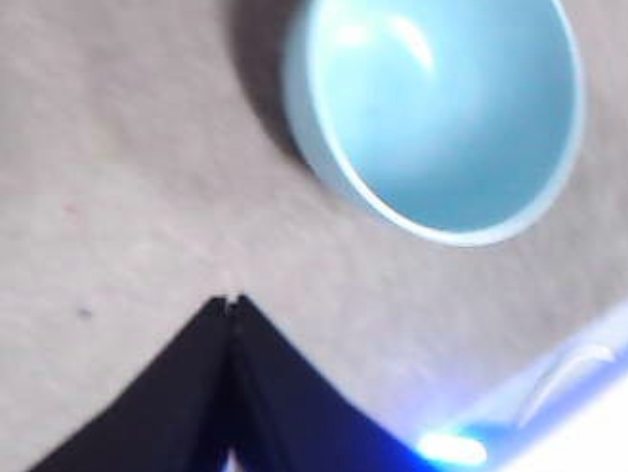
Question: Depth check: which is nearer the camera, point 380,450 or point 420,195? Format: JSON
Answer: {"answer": "point 380,450"}

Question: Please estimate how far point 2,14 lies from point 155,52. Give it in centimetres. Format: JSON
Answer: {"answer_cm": 5.6}

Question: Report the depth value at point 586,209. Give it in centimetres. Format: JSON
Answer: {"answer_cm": 41.6}

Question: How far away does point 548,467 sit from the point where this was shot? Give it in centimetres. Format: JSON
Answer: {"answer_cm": 39.8}

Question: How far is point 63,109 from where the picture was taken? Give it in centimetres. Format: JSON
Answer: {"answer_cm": 29.4}

